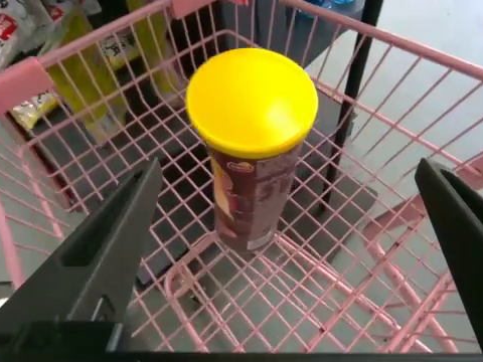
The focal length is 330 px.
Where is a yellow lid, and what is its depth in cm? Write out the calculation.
Position in the image: (253, 101)
Opposite edges: (187, 103), (317, 103)
Apparent span = 317 - 187 = 130 px
Actual span: about 7.4 cm
Depth = focal length * actual span / apparent span = 330 * 7.4 / 130 = 18.8 cm
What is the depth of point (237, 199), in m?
0.24
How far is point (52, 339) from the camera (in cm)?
6.2
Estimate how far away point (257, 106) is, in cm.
18.7
